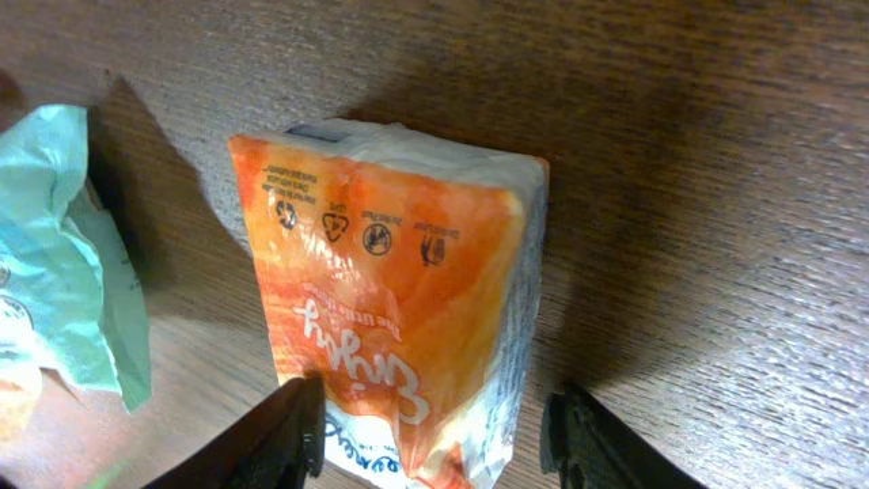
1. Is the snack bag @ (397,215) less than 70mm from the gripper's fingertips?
yes
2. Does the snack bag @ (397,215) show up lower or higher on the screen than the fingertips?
higher
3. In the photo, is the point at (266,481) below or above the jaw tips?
below
